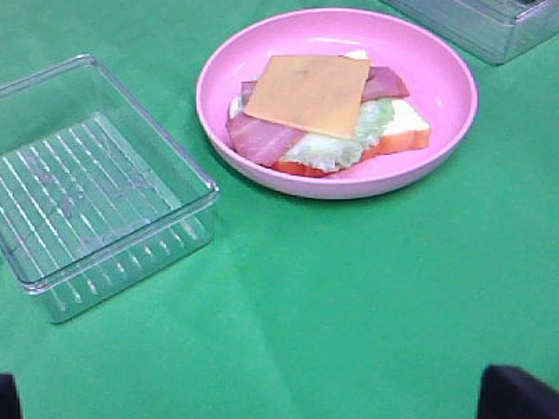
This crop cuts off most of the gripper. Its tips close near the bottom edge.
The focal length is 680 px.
Q: how far are the fingertips from the cheese at x=309, y=91? Give it in mm.
A: 419
